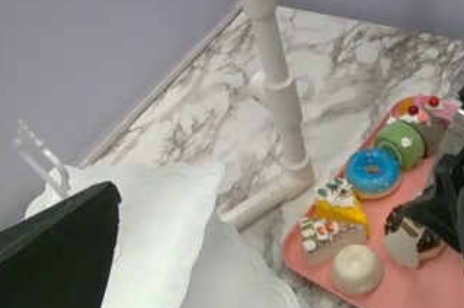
Where should a highlight box go to cover the blue donut, left or right?
A. right
B. left
-> A. right
Laying a cloth over one half of the frame, left or right, which half leaves the blue donut covered?
A. right
B. left
-> A. right
